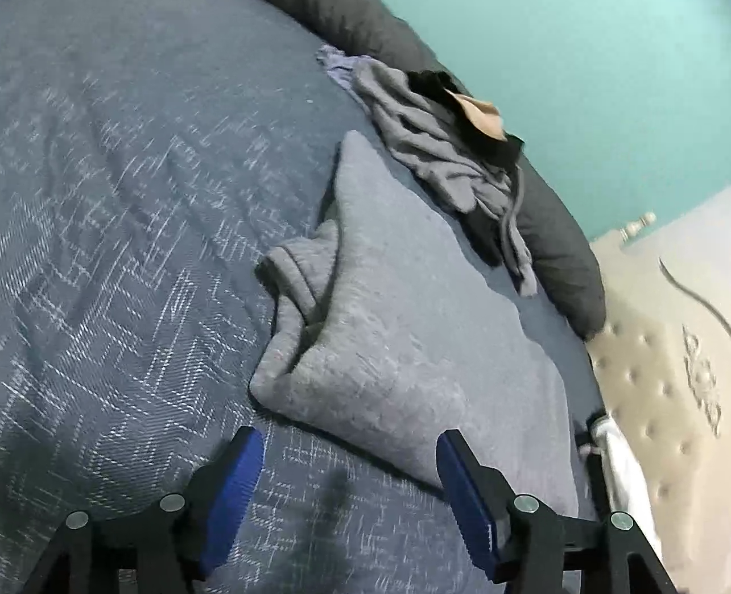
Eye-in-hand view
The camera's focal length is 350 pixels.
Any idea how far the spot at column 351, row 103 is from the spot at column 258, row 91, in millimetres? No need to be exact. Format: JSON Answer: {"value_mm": 231}
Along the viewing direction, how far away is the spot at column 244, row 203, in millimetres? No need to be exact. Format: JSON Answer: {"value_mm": 189}
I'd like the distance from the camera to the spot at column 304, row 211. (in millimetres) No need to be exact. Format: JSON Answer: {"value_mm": 231}
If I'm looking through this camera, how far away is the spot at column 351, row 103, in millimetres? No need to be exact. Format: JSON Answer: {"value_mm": 466}
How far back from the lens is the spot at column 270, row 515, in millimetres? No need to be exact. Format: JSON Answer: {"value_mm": 118}
